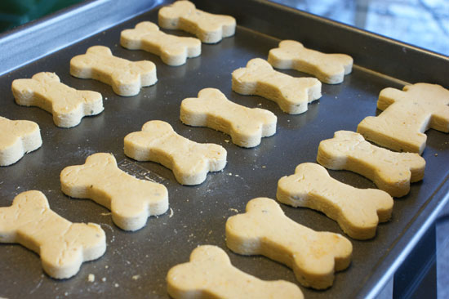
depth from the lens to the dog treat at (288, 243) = 52.5 centimeters
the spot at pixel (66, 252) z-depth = 51.5 centimeters
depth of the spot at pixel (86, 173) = 57.8 centimeters
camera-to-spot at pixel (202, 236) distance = 54.8 centimeters
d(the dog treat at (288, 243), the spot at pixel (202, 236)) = 5.7 centimeters
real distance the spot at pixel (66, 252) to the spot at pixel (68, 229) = 1.9 centimeters
